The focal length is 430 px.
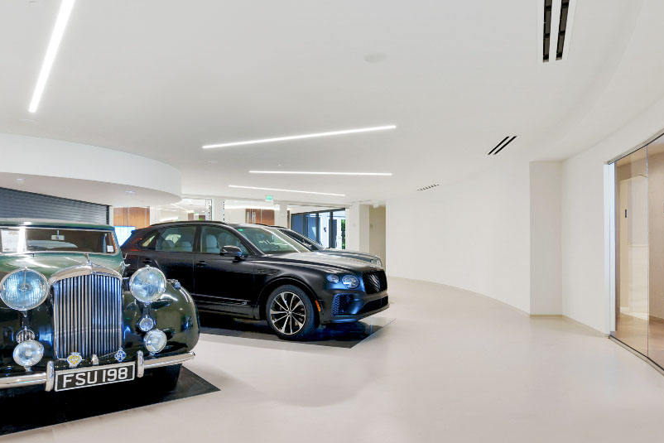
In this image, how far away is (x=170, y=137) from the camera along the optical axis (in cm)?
646

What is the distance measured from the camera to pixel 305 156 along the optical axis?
7.80 meters

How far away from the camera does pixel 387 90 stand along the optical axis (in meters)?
4.43

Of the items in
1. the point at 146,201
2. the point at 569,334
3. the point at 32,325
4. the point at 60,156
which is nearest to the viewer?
the point at 32,325

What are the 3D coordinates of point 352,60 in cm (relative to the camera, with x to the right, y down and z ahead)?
(17, -136, 369)

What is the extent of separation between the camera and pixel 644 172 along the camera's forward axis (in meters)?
4.71

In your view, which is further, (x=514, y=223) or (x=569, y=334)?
(x=514, y=223)

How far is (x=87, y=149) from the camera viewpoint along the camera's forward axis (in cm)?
695

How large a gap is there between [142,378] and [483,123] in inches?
192

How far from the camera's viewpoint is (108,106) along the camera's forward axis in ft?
16.3

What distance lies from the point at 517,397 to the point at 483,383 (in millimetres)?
338

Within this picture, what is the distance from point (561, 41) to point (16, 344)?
14.1ft

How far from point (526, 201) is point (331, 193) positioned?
7.63 meters

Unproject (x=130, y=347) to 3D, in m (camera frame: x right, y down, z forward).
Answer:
(-1.38, 0.86, 2.87)

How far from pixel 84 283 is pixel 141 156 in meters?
5.57

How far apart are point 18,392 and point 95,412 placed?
81 cm

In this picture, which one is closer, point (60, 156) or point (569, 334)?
point (569, 334)

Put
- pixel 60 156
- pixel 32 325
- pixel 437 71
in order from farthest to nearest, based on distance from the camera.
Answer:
1. pixel 60 156
2. pixel 437 71
3. pixel 32 325

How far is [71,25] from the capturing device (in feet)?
10.2

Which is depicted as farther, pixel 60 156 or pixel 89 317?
pixel 60 156

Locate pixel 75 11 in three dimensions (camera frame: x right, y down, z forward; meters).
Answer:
(-1.74, -1.42, 2.93)

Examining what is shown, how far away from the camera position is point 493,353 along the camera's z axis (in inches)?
178

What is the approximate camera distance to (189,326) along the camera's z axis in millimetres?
3124
